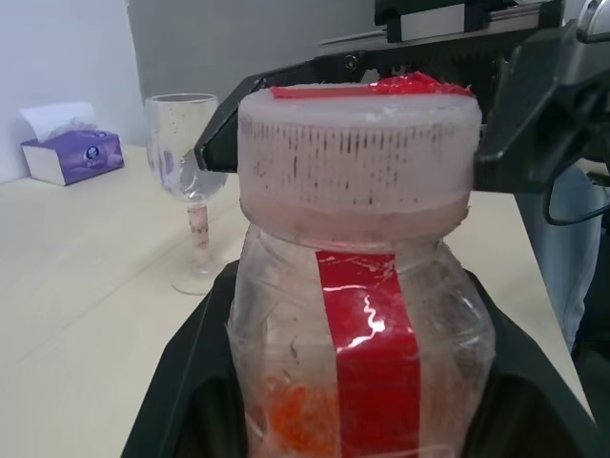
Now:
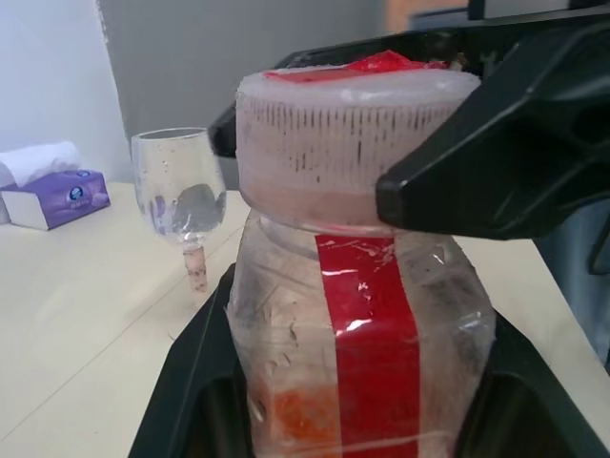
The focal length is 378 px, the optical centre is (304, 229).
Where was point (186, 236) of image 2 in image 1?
[191, 194]
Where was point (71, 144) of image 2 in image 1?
[89, 105]
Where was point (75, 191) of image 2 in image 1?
[92, 150]
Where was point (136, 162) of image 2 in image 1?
[149, 122]
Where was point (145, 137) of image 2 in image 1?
[158, 100]
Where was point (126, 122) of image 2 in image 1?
[142, 85]
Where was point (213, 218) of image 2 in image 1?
[216, 179]
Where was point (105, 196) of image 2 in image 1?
[119, 157]
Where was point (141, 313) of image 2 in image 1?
[147, 265]
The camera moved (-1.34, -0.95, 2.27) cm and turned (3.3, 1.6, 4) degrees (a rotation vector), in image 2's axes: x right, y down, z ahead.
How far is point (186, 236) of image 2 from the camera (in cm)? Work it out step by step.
Match in image 1: (191, 194)
Lens distortion: small
Corrected for the turn = (191, 194) rotated by (-3.3, -1.6, -4) degrees = (178, 224)
Parallax in y = 224 - 236 = -12 px
Pixels from centre = 224 - 229 = -5 px
Depth = (focal length · move down - pixels from centre · move ahead) / parallax = (378 · (-0.95) - (-5) · 2.27) / (-12) = (-359.1 - (-11.35)) / (-12) = -347.75 / (-12) = 29.0 cm
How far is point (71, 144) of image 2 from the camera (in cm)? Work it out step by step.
Match in image 1: (89, 105)
Lens distortion: small
Corrected for the turn = (89, 105) rotated by (-3.3, -1.6, -4) degrees = (71, 142)
Parallax in y = 142 - 144 = -2 px, too small to triangulate
Depth by eye ≈ 62.9 cm
